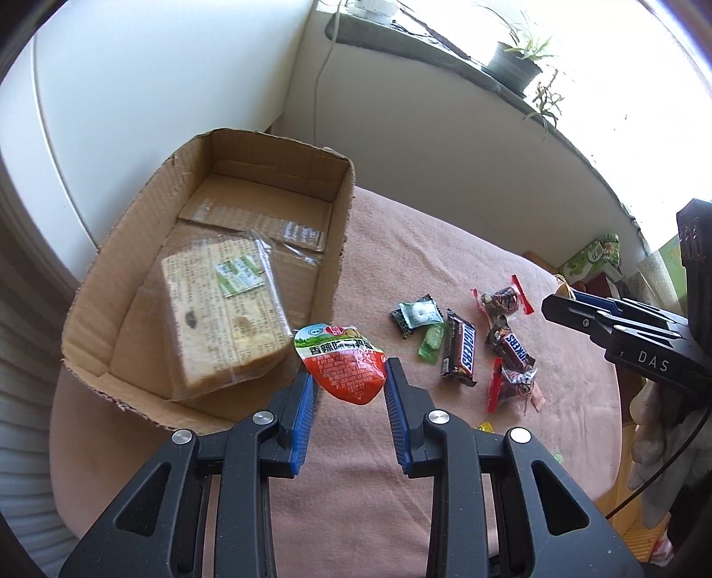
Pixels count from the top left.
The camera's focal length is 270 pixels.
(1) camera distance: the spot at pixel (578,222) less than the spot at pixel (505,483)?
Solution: No.
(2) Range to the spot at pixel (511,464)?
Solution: 5.4 centimeters.
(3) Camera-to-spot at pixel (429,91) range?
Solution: 49.1 centimeters.
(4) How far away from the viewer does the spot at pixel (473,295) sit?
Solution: 30.0 centimeters.
